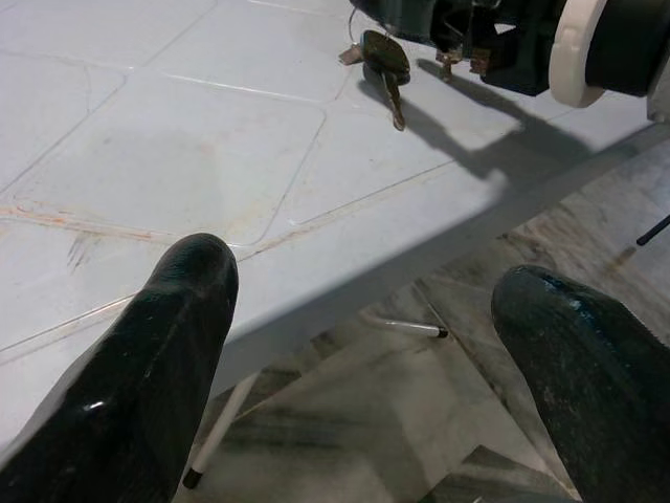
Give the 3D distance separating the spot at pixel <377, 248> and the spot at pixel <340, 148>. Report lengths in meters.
Around 0.066 m
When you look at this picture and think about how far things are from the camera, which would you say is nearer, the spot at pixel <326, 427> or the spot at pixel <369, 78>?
The spot at pixel <369, 78>
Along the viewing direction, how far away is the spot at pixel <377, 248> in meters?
Around 0.178 m
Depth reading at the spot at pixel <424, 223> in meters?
Around 0.190 m
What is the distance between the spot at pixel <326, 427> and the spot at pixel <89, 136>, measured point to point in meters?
Around 0.750 m
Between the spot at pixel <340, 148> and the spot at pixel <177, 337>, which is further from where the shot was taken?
The spot at pixel <340, 148>
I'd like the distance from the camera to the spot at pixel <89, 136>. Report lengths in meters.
Around 0.203 m
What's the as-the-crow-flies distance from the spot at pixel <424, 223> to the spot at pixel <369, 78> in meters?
Around 0.118 m
